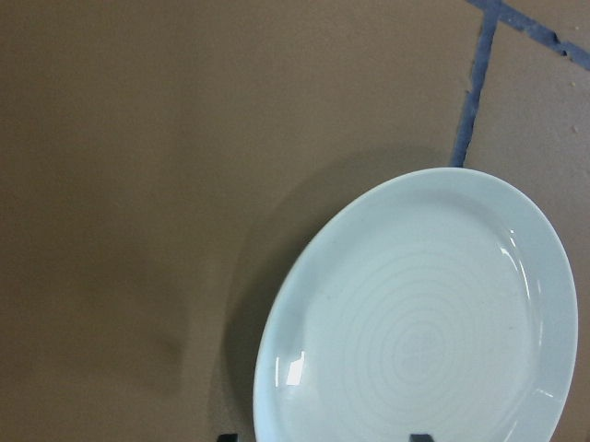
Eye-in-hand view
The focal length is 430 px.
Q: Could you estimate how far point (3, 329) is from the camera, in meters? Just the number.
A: 0.152
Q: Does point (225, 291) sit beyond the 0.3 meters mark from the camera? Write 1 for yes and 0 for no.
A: 0
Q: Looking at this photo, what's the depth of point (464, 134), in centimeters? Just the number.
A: 22.3
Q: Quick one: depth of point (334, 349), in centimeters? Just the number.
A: 19.9
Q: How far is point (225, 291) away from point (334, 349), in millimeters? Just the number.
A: 59
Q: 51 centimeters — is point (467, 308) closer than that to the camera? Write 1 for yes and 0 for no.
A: 1
